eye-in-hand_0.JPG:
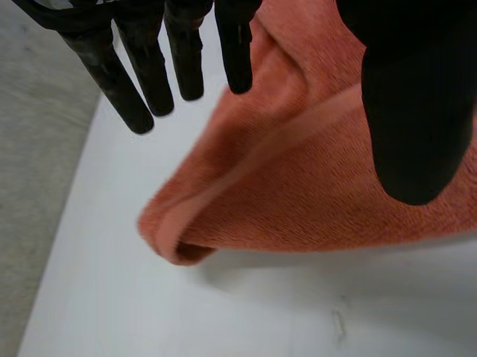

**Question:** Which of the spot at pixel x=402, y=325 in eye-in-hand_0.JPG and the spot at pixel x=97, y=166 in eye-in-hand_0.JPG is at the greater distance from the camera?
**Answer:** Comparing the spot at pixel x=97, y=166 in eye-in-hand_0.JPG and the spot at pixel x=402, y=325 in eye-in-hand_0.JPG, the more distant object is the spot at pixel x=97, y=166 in eye-in-hand_0.JPG.

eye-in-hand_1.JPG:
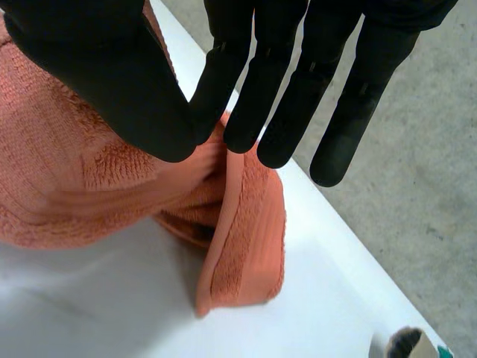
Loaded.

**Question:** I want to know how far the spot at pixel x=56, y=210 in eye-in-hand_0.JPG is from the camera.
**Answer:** Measured from the camera, the spot at pixel x=56, y=210 in eye-in-hand_0.JPG is 56.9 centimetres away.

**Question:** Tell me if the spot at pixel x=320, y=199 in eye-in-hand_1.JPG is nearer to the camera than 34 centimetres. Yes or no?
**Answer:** no

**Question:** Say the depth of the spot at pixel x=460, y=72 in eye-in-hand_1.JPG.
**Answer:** From the lens, the spot at pixel x=460, y=72 in eye-in-hand_1.JPG is about 45.7 centimetres away.

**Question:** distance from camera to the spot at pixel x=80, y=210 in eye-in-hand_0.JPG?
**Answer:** The spot at pixel x=80, y=210 in eye-in-hand_0.JPG lies at roughly 50.5 centimetres from the camera.

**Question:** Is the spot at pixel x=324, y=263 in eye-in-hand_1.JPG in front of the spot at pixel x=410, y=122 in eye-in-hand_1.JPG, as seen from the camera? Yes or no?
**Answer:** yes

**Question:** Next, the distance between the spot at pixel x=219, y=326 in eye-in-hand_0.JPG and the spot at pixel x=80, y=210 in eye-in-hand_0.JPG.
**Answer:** A straight line from the spot at pixel x=219, y=326 in eye-in-hand_0.JPG to the spot at pixel x=80, y=210 in eye-in-hand_0.JPG would be 40.3 centimetres long.

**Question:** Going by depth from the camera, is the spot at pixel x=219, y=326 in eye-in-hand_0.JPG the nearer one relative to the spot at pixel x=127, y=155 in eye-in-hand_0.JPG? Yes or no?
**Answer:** yes

